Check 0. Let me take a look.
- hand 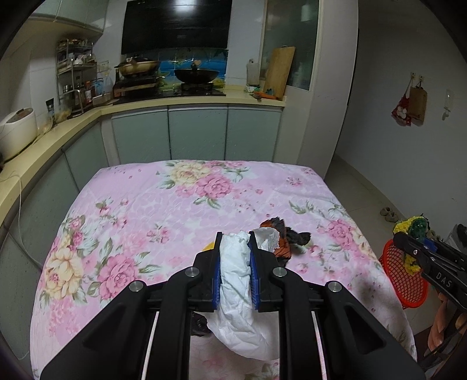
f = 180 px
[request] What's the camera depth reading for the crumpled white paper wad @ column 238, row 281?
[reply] 9.1 centimetres.
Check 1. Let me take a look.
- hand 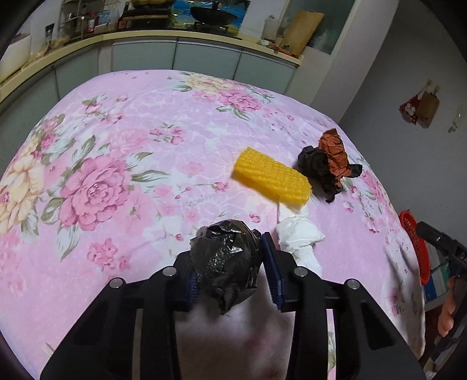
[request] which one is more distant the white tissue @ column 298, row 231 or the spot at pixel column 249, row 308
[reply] The white tissue @ column 298, row 231.
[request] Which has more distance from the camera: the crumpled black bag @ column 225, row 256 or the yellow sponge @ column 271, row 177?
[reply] The yellow sponge.
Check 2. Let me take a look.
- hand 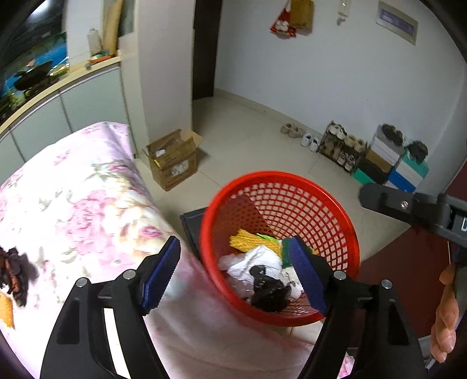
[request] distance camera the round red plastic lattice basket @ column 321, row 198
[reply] 24.8 centimetres.
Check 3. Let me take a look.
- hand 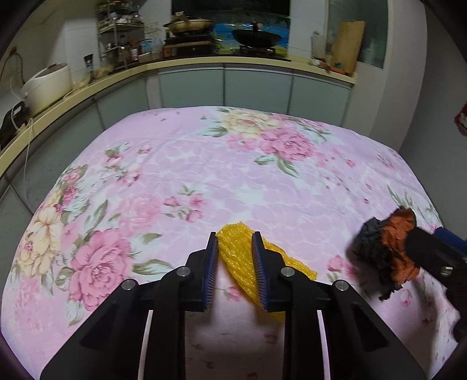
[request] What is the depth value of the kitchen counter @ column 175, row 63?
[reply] 72.3 centimetres.
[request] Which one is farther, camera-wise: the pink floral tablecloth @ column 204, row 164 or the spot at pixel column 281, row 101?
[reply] The spot at pixel column 281, row 101.
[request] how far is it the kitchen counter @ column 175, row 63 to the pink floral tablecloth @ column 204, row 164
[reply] 87.0 centimetres.
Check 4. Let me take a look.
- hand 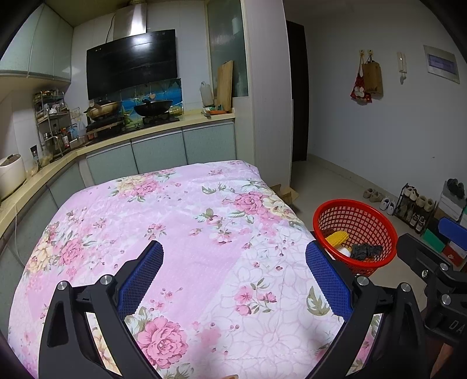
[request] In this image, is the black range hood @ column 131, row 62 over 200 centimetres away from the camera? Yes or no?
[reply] No.
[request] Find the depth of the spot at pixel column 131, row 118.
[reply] 137.8 centimetres.
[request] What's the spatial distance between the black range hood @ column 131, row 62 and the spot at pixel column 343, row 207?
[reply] 173.8 centimetres.
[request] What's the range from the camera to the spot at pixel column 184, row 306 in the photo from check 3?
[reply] 6.2 centimetres.
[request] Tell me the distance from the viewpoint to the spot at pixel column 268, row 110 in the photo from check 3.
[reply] 92.2 centimetres.
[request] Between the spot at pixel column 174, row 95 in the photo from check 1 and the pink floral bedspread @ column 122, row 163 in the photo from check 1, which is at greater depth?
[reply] The spot at pixel column 174, row 95 in the photo from check 1.
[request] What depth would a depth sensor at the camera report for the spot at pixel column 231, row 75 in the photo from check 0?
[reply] 133.3 centimetres.
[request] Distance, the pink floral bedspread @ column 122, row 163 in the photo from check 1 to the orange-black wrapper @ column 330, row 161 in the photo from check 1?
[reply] 20.5 centimetres.
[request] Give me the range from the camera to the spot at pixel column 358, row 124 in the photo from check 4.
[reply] 153.3 centimetres.
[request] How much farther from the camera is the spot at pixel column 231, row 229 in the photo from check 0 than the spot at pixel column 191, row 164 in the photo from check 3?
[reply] 10.3 centimetres.
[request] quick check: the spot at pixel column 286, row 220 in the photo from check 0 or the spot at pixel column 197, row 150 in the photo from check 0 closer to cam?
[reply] The spot at pixel column 286, row 220 in the photo from check 0.
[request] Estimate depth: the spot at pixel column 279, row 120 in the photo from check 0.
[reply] 113.9 centimetres.
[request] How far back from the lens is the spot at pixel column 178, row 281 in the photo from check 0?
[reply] 7.0 centimetres.
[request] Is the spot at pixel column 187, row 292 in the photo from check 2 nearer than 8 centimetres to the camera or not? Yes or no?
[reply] No.
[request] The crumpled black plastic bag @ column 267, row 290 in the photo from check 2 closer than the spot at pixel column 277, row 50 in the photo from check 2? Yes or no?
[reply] Yes.
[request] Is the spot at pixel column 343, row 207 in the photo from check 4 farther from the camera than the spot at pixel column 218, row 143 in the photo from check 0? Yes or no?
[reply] No.
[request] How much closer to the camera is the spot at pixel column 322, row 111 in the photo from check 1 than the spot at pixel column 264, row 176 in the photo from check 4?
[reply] 32.0 centimetres.
